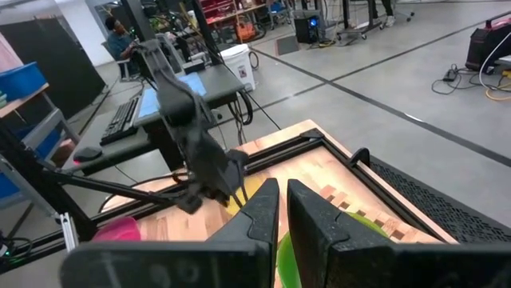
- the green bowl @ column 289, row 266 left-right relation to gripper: right
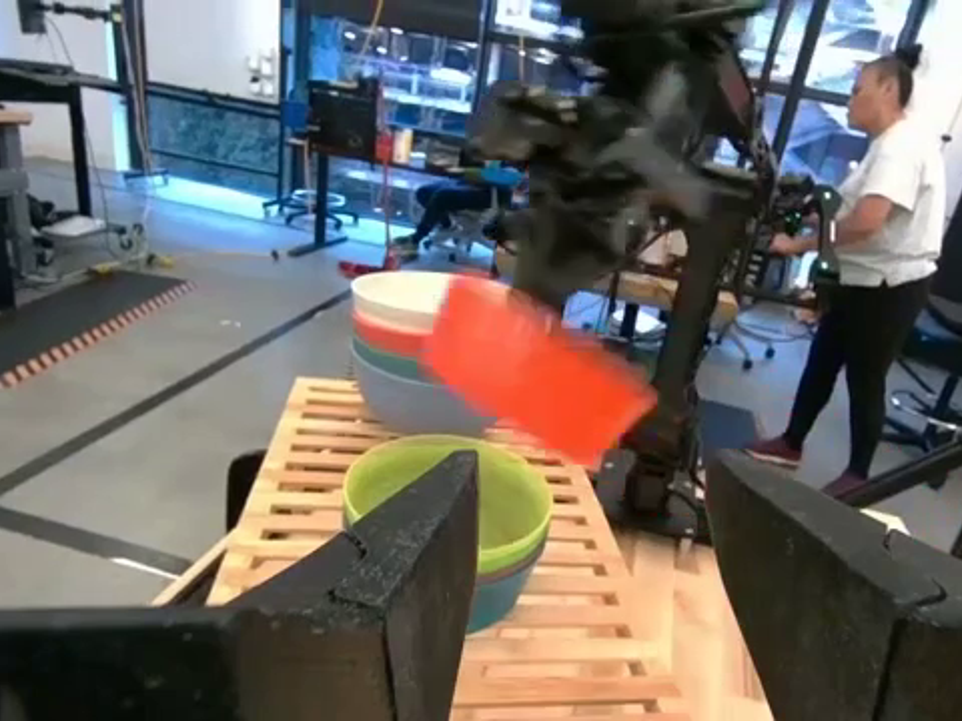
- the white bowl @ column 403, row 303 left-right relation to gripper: left
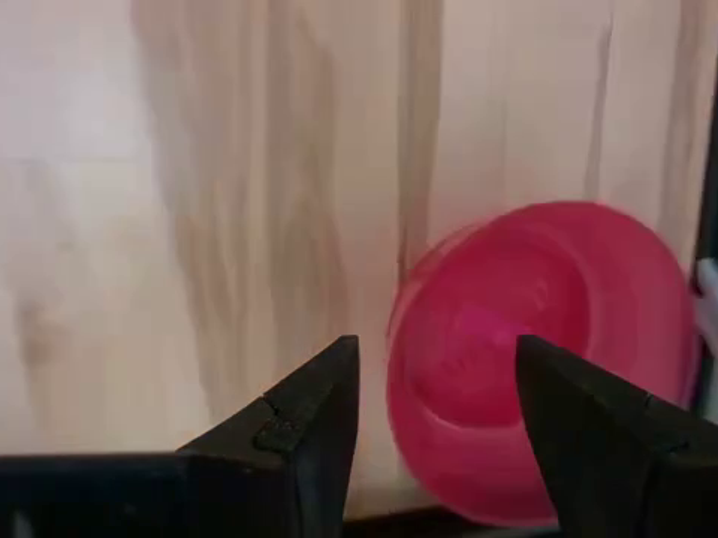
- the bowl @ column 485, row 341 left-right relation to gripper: right
